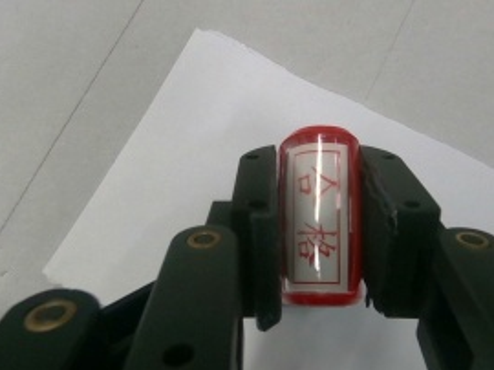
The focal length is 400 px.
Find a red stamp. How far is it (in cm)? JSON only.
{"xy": [319, 220], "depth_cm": 10.3}
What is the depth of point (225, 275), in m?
0.070
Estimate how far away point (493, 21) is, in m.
0.153
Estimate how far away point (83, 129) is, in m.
0.139
